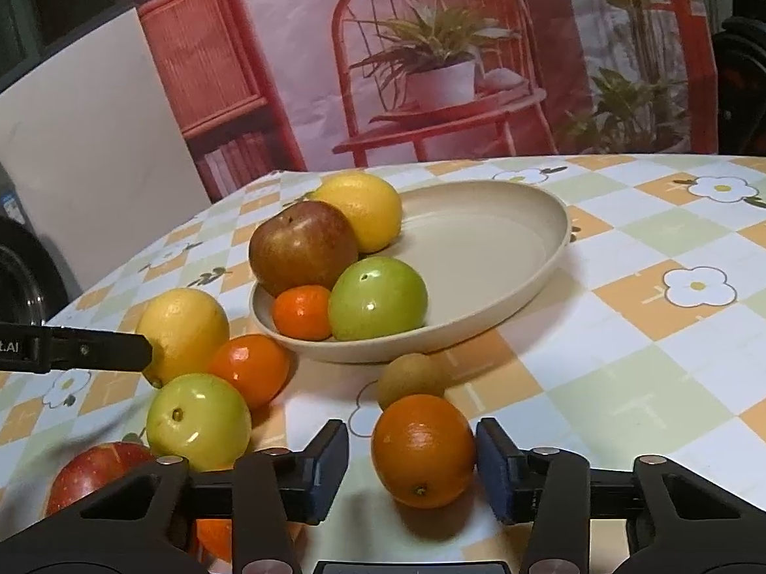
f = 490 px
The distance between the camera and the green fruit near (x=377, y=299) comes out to 219 mm.
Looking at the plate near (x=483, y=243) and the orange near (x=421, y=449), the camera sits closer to the orange.
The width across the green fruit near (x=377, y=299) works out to 46 mm.
